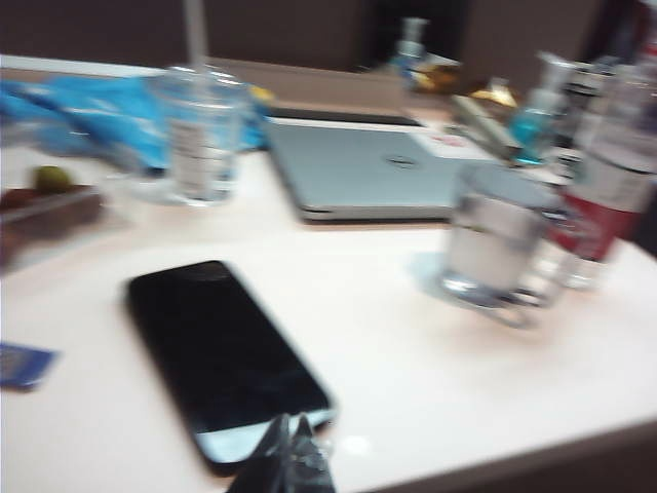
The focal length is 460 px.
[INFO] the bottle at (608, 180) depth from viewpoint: 39.8 centimetres
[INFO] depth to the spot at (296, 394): 27.9 centimetres
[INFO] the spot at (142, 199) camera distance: 44.8 centimetres
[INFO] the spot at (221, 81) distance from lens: 43.2 centimetres
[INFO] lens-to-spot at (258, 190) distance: 50.5 centimetres
